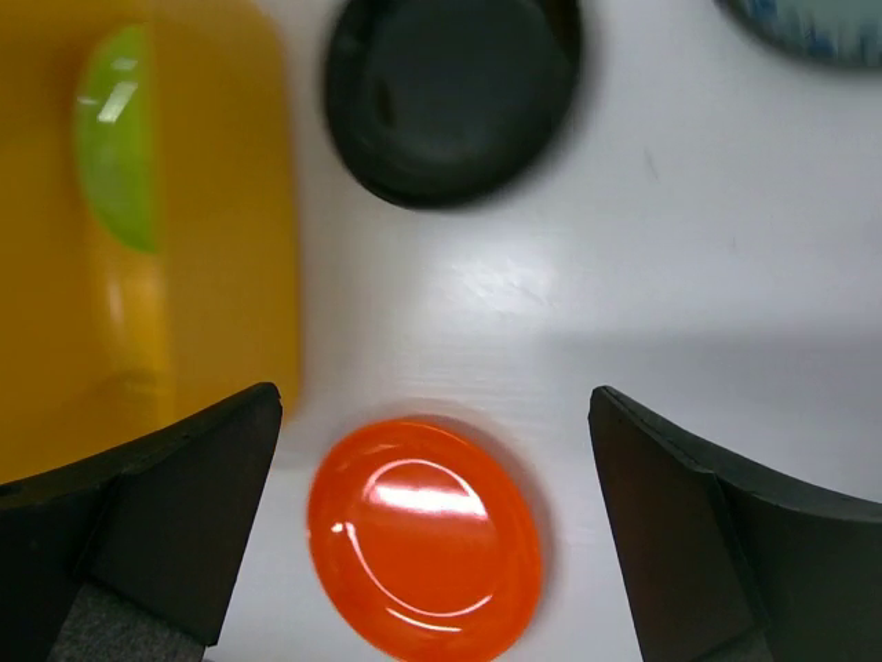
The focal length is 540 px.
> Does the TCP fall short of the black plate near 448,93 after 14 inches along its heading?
no
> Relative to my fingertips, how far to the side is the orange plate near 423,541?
0.5 inches to the left
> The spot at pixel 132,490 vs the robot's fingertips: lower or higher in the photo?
lower
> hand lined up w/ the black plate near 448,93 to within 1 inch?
yes
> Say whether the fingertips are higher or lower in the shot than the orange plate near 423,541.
higher
